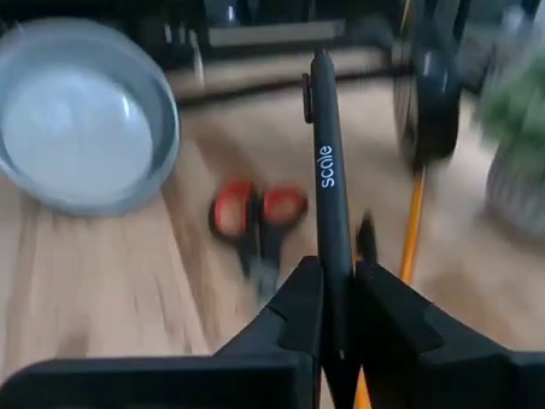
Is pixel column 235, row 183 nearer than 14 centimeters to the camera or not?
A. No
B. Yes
A. No
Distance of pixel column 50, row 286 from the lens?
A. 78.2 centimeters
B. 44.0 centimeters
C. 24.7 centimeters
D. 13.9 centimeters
C. 24.7 centimeters
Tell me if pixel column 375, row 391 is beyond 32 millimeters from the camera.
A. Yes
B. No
A. Yes
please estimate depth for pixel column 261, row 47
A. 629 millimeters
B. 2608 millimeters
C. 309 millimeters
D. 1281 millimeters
A. 629 millimeters
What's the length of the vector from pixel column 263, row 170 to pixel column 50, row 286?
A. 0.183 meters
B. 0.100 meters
A. 0.183 meters
